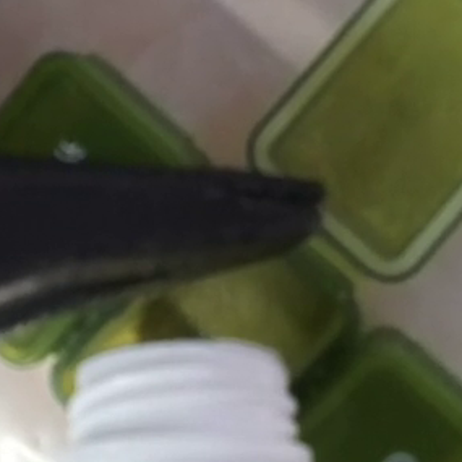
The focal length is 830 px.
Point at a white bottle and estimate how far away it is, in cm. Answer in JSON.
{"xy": [182, 427], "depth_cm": 8.2}
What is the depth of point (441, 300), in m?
0.122
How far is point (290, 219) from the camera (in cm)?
8.9
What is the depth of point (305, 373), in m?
0.105
